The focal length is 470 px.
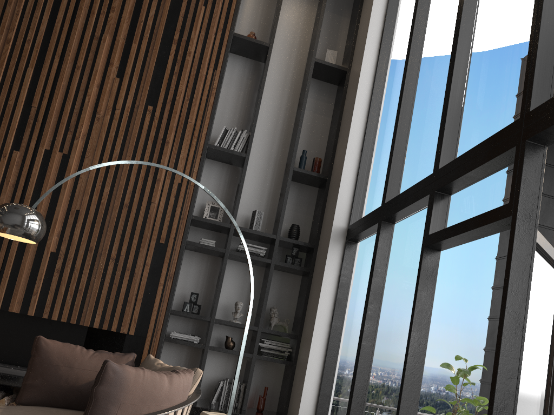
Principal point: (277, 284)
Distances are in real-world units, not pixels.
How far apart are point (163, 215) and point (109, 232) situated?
55cm

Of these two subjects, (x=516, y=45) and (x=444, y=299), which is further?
(x=444, y=299)

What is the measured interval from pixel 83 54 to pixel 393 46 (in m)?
3.23

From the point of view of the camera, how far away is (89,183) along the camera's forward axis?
467cm

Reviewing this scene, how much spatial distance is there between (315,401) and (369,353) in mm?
1047

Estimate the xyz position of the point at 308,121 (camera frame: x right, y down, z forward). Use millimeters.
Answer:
(379, -1983, 5766)

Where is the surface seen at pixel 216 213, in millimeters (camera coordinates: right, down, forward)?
(-672, -789, 5274)

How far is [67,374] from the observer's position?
11.3 ft

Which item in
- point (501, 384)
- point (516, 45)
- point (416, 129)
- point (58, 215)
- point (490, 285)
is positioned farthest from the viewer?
point (490, 285)

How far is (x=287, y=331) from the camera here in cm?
526

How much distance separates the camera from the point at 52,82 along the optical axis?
15.4 ft

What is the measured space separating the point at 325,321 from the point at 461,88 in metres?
2.41

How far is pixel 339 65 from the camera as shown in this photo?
5.93 metres

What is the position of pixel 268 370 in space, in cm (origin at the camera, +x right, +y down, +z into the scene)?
(-10, 97, 535)

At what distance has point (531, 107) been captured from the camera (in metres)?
2.38

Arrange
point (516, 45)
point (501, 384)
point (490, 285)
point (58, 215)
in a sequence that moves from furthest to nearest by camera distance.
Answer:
point (490, 285)
point (58, 215)
point (516, 45)
point (501, 384)

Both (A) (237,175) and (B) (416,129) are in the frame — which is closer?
(B) (416,129)

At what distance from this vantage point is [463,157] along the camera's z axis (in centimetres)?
291

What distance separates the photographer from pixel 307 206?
565cm

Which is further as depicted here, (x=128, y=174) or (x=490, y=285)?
(x=490, y=285)

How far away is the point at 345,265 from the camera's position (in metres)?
4.83

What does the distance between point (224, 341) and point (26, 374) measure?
7.31 feet

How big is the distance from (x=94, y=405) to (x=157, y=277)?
236 centimetres
